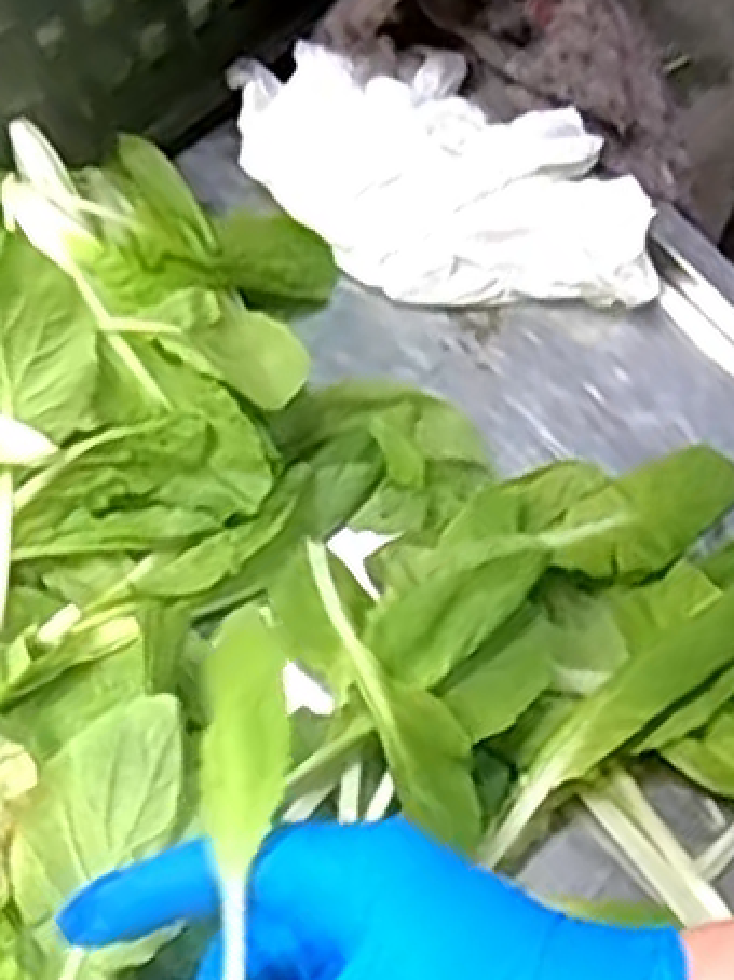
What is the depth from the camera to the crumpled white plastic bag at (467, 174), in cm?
68.6
